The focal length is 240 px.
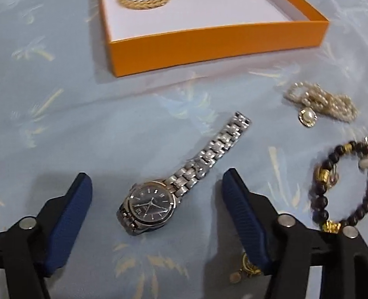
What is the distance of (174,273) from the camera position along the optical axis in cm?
10.3

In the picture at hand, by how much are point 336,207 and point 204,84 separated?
0.12m

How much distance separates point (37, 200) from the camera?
0.11 metres

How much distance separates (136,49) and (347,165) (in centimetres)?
16.5

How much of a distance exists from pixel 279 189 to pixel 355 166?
0.223ft

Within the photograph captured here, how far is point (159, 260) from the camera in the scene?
106mm

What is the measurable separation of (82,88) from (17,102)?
54 mm

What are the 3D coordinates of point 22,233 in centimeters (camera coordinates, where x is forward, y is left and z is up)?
(6.4, 5.3, -3.1)

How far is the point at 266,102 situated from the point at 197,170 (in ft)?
0.24

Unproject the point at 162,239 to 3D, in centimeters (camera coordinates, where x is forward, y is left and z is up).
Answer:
(11.1, 1.0, -4.4)

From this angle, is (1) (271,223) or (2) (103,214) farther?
(2) (103,214)

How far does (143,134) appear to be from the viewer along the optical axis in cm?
13.8

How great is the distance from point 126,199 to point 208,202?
0.136ft

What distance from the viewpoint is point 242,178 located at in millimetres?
129

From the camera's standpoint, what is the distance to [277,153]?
0.455ft

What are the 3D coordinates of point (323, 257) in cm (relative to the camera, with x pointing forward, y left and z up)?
(7.0, -5.1, -4.1)

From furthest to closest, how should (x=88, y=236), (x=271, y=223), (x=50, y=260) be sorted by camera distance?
(x=88, y=236) → (x=271, y=223) → (x=50, y=260)

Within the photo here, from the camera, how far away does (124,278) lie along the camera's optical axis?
0.10 meters

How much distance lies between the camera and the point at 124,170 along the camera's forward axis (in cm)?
12.6

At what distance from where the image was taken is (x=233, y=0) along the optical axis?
23.4cm

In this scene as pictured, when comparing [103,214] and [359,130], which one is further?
[359,130]

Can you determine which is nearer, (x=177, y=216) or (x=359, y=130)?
(x=177, y=216)

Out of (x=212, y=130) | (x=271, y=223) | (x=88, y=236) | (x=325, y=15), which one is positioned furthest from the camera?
(x=325, y=15)
